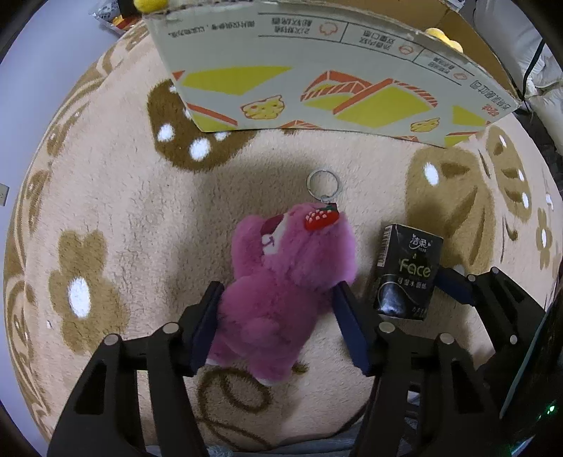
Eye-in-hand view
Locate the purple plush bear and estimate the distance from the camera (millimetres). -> <285, 281>, 103 mm
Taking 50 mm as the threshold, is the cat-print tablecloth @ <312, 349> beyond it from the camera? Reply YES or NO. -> I don't see any cat-print tablecloth in this image.
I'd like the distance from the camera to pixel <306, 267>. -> Looks like 100 mm.
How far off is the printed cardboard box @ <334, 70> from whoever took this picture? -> The printed cardboard box @ <334, 70> sits about 87 mm away.
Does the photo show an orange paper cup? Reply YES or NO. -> NO
